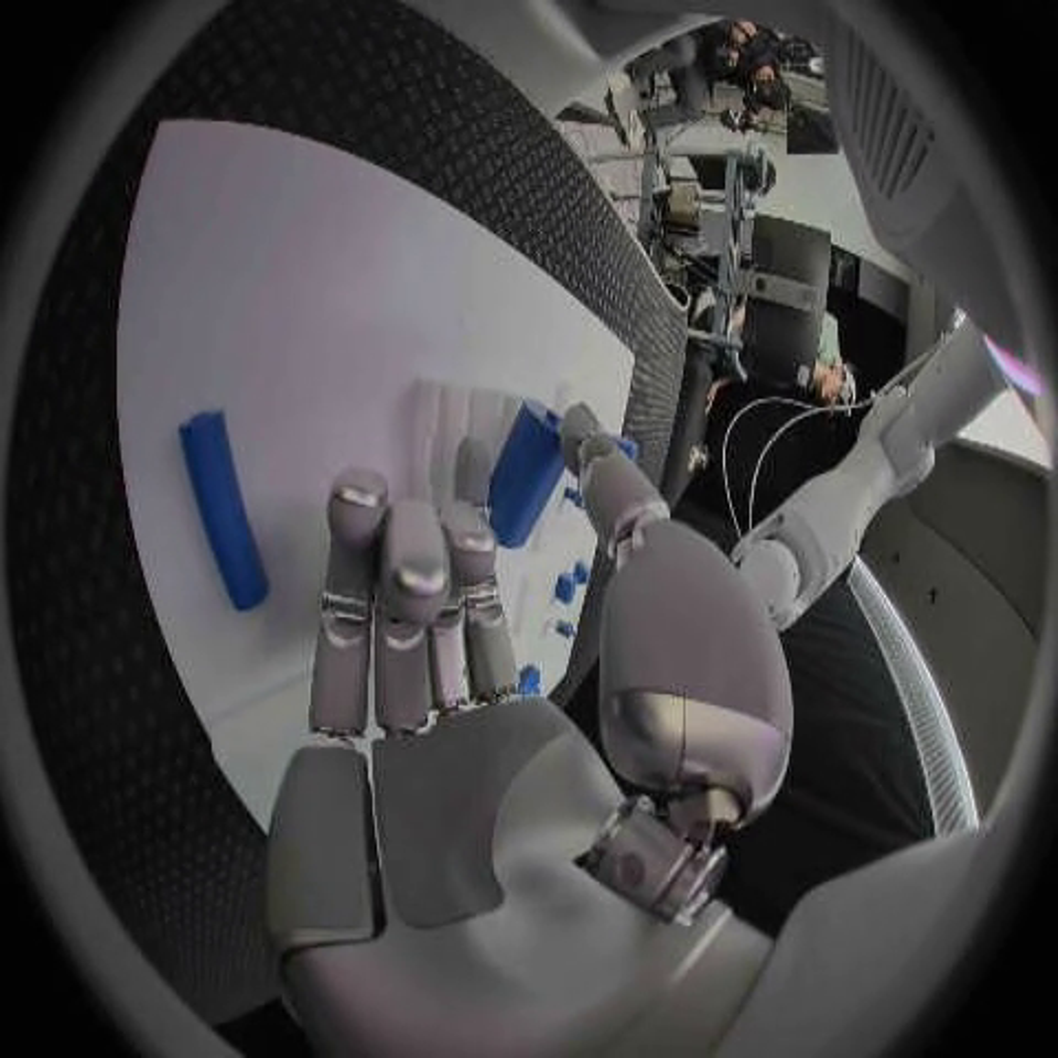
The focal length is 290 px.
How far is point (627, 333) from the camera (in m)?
0.285
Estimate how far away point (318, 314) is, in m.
0.076
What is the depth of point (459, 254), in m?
0.111
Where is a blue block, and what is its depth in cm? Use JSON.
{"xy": [527, 472], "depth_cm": 14.7}
